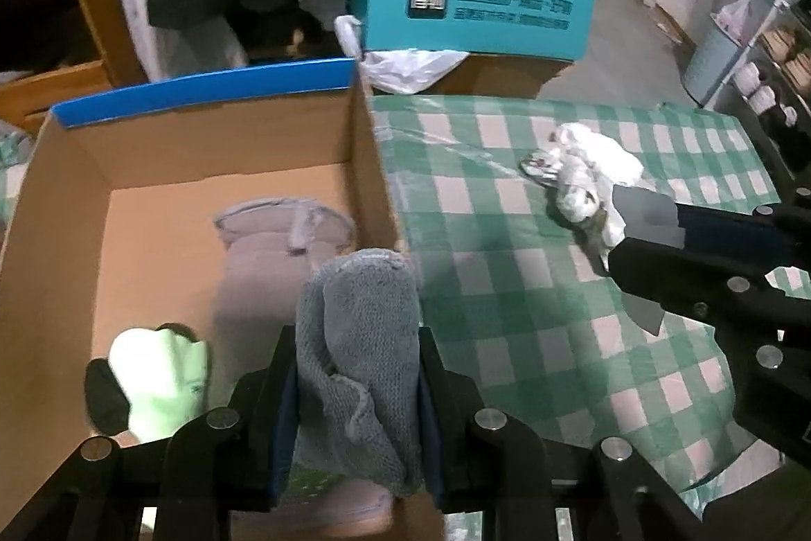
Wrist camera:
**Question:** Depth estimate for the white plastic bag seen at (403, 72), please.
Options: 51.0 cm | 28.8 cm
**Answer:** 51.0 cm

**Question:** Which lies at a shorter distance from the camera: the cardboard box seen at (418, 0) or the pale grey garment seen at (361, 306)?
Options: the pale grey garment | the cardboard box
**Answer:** the pale grey garment

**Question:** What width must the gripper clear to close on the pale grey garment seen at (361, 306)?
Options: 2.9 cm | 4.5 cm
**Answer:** 2.9 cm

